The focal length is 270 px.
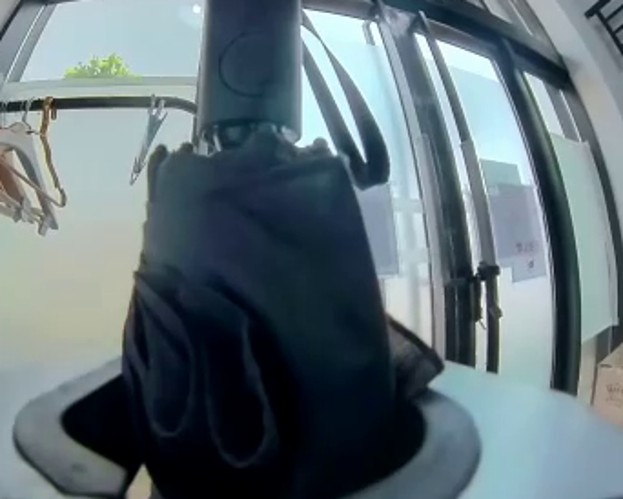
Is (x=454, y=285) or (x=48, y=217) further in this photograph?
(x=454, y=285)

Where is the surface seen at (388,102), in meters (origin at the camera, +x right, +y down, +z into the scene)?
(0.318, -0.545, 0.969)

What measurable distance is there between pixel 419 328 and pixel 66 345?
1053 mm

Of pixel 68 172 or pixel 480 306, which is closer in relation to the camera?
pixel 68 172

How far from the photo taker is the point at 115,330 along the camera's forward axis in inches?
24.90

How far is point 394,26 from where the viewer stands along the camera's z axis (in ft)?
3.296

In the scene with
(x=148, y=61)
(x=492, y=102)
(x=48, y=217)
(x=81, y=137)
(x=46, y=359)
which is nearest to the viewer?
(x=48, y=217)

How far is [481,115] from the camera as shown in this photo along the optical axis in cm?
113.2

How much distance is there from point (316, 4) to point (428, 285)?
4.051 ft

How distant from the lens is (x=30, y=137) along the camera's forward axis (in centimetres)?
30.9

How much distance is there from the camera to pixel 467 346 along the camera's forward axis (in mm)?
893

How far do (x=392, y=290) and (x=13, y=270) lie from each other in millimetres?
1166

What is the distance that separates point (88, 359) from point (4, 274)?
382 millimetres

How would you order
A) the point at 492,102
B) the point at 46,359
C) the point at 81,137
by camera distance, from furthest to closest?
the point at 492,102 > the point at 81,137 > the point at 46,359

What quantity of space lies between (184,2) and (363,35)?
81.5 centimetres

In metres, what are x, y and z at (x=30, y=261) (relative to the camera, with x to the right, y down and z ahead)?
(-0.811, 0.078, 0.557)

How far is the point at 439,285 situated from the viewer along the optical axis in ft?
2.889

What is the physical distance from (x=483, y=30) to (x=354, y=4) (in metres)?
0.845

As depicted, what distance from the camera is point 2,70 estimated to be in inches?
19.12

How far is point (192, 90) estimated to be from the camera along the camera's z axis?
0.769 meters

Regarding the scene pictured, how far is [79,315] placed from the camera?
601mm

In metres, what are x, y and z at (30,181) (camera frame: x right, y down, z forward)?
(-0.525, -0.107, 0.339)

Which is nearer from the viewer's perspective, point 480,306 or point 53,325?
point 53,325
